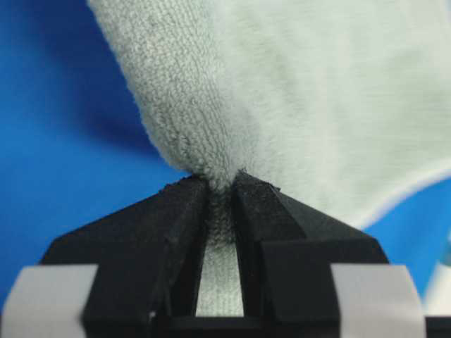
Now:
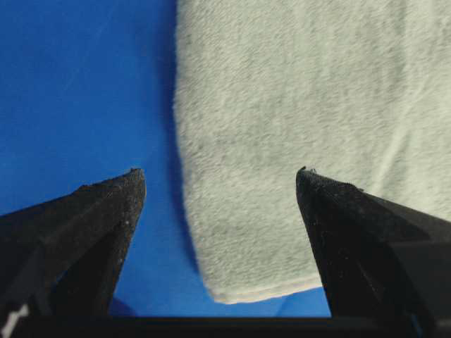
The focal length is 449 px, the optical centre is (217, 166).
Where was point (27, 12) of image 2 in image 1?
out of view
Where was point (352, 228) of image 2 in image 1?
on the gripper
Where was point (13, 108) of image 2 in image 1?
out of view
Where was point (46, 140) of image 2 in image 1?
out of view
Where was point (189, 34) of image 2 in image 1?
out of view
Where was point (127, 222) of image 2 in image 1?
on the gripper
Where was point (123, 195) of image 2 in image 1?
on the gripper
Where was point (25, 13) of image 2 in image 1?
out of view
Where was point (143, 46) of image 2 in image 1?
out of view
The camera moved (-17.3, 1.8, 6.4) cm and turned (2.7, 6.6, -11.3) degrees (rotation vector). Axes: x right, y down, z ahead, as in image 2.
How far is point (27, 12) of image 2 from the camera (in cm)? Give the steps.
Same point in image 1: out of view, so can't triangulate
Depth ~ 22.4 cm
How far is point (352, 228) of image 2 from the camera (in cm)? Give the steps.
Same point in image 1: it moves with the camera, so can't triangulate
Depth ~ 11.0 cm
